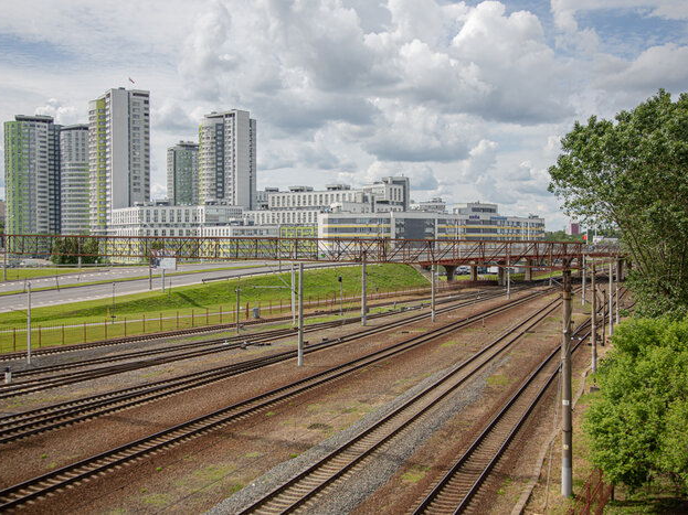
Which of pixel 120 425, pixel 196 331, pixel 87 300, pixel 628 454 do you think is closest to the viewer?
pixel 628 454

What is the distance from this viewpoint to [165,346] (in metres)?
40.4

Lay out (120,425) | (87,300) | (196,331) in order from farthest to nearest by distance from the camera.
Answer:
(87,300)
(196,331)
(120,425)

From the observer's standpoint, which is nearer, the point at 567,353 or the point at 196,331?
the point at 567,353

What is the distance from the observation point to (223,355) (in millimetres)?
36688

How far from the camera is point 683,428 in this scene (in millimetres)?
14449

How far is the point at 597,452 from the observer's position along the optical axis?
51.1ft

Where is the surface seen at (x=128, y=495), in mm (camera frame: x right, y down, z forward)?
(-6430, 7124, 15927)

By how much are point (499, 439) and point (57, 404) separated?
19.6 m

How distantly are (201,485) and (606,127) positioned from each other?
31.3 metres

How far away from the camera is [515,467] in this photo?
18.7 meters

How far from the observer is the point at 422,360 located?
35.5 meters

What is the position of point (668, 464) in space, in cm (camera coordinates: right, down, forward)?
(860, 551, 1425)

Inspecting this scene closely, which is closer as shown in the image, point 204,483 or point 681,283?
point 204,483

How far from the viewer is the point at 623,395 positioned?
649 inches

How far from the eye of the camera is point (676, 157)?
29.4 m

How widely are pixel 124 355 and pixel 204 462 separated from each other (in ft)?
68.6

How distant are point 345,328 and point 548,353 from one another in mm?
18865

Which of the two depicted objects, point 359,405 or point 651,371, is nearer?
point 651,371

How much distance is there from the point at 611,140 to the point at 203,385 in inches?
1073

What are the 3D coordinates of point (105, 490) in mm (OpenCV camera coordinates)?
(-7258, 7092, 16226)

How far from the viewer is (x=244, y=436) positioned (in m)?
21.0

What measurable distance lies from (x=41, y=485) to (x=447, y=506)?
40.8 ft
